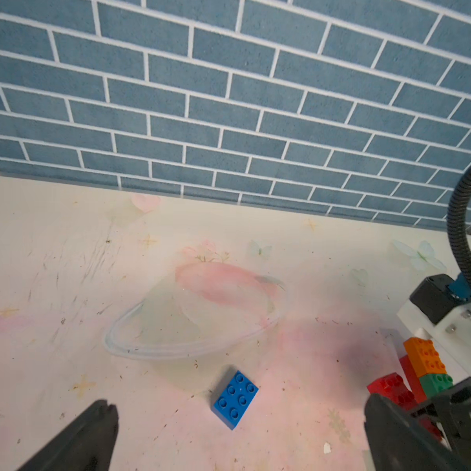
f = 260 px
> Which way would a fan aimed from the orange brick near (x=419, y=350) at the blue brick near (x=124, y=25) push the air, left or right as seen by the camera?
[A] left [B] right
A
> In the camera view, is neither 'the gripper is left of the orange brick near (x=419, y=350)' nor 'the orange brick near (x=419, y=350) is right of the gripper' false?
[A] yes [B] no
A
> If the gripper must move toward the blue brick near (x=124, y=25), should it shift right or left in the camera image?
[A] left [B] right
A
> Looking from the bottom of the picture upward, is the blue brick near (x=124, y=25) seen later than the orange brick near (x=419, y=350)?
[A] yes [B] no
A
